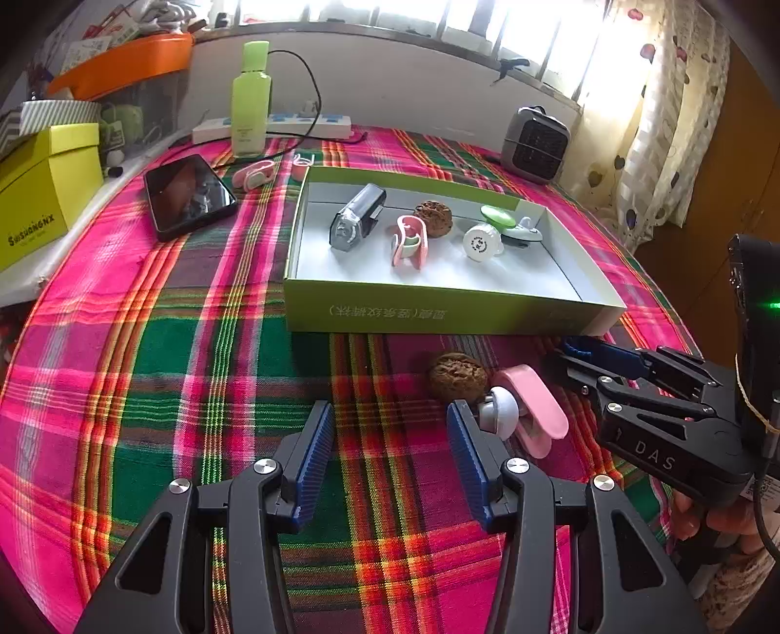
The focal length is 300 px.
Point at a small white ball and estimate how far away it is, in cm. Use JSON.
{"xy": [502, 415], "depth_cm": 12.2}
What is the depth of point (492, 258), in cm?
23.5
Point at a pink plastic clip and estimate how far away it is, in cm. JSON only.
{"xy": [536, 405], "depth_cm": 12.7}
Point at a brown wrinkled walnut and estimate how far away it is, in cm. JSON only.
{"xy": [458, 376], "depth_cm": 13.0}
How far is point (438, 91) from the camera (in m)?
0.492
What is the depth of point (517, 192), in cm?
38.5
